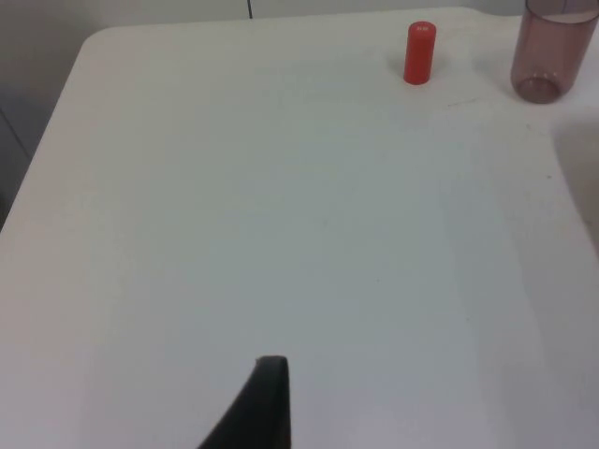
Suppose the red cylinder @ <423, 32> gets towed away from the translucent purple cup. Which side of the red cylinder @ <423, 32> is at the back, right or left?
Right.
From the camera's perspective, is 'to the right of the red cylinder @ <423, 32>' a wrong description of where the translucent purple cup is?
No.
